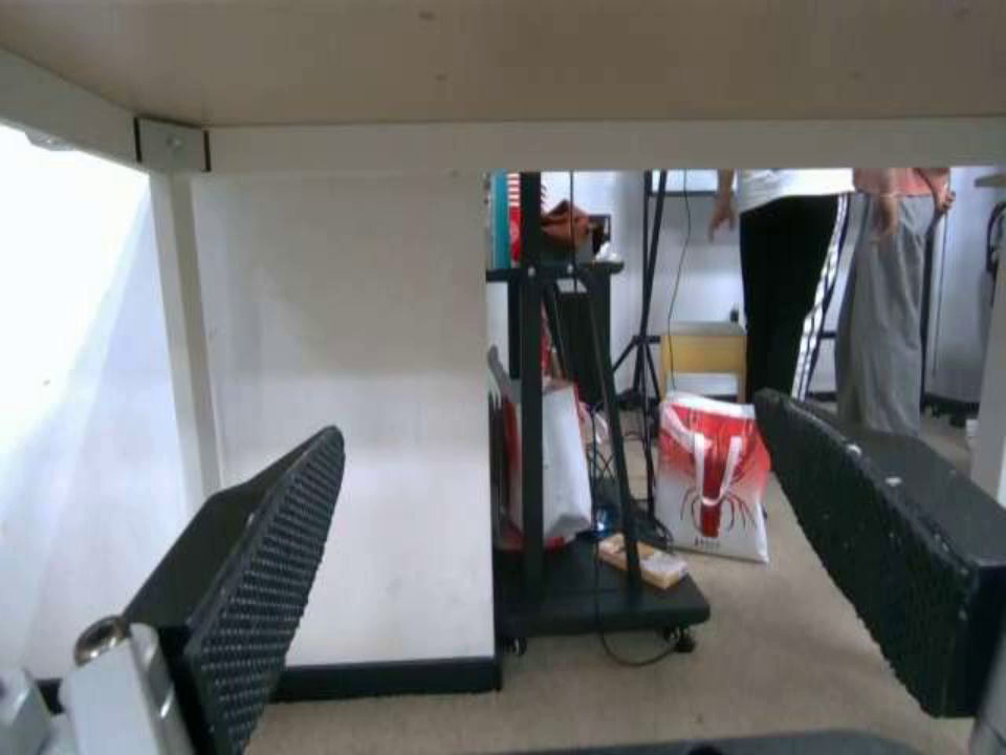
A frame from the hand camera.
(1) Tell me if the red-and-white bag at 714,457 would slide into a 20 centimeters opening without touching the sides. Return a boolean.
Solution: false
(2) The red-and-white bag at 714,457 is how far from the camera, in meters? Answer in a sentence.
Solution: The z-distance from the camera to the red-and-white bag at 714,457 is 1.311 meters.
